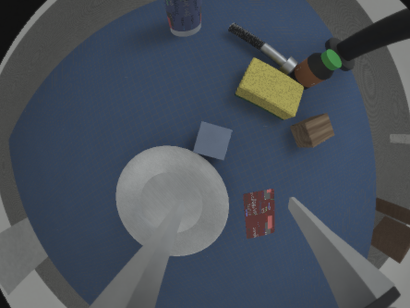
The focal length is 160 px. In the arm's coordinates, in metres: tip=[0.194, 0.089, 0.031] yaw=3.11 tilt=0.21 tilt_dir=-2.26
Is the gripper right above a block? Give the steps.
Block: at (212, 141)
Going straight down, the gripper lands at: (220, 175)
Offset right in the picture ≈ -0.012 m
Offset up in the picture ≈ 0.051 m
Picture right, in the arm's axes = (cos(yaw), sin(yaw)) = (cos(3.11), sin(3.11)) = (-1.000, 0.032)
Picture up, in the arm's axes = (-sin(yaw), cos(yaw)) = (-0.032, -1.000)
Move = offset right × picture right + offset up × picture up = -0.012 × (-1.000, 0.032) + 0.051 × (-0.032, -1.000) = (0.010, -0.051) m
Goal = tip + move = (0.194, 0.089) + (0.010, -0.051) = (0.204, 0.038) m
Length of the move = √(0.010² + (-0.051)²) = 0.052 m
Lined up (within 0.02 m)? 0.052 ≥ 0.02, so no
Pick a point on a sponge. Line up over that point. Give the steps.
Sponge: at (270, 90)
Going straight down, the gripper lands at: (220, 175)
Offset right in the picture ≈ 0.066 m
Offset up in the picture ≈ 0.122 m
Picture right, in the arm's axes = (cos(yaw), sin(yaw)) = (cos(3.11), sin(3.11)) = (-1.000, 0.032)
Picture up, in the arm's axes = (-sin(yaw), cos(yaw)) = (-0.032, -1.000)
Move = offset right × picture right + offset up × picture up = 0.066 × (-1.000, 0.032) + 0.122 × (-0.032, -1.000) = (-0.070, -0.120) m
Goal = tip + move = (0.194, 0.089) + (-0.070, -0.120) = (0.124, -0.031) m
Length of the move = √((-0.070)² + (-0.120)²) = 0.139 m
Lined up before moving (within 0.02 m)? 0.139 ≥ 0.02, so no
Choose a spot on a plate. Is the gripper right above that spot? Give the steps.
Plate: at (166, 185)
Going straight down, the gripper lands at: (220, 175)
Offset right in the picture ≈ -0.082 m
Offset up in the picture ≈ -0.011 m
Picture right, in the arm's axes = (cos(yaw), sin(yaw)) = (cos(3.11), sin(3.11)) = (-1.000, 0.032)
Picture up, in the arm's axes = (-sin(yaw), cos(yaw)) = (-0.032, -1.000)
Move = offset right × picture right + offset up × picture up = -0.082 × (-1.000, 0.032) + (-0.011) × (-0.032, -1.000) = (0.082, 0.008) m
Goal = tip + move = (0.194, 0.089) + (0.082, 0.008) = (0.276, 0.097) m
Length of the move = √(0.082² + 0.008²) = 0.082 m
Lined up (within 0.02 m)? 0.082 ≥ 0.02, so no
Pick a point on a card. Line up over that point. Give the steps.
Card: at (260, 213)
Going straight down, the gripper lands at: (220, 175)
Offset right in the picture ≈ 0.066 m
Offset up in the picture ≈ -0.066 m
Picture right, in the arm's axes = (cos(yaw), sin(yaw)) = (cos(3.11), sin(3.11)) = (-1.000, 0.032)
Picture up, in the arm's axes = (-sin(yaw), cos(yaw)) = (-0.032, -1.000)
Move = offset right × picture right + offset up × picture up = 0.066 × (-1.000, 0.032) + (-0.066) × (-0.032, -1.000) = (-0.064, 0.068) m
Goal = tip + move = (0.194, 0.089) + (-0.064, 0.068) = (0.130, 0.157) m
Length of the move = √((-0.064)² + 0.068²) = 0.093 m
Lined up before moving (within 0.02 m)? 0.093 ≥ 0.02, so no
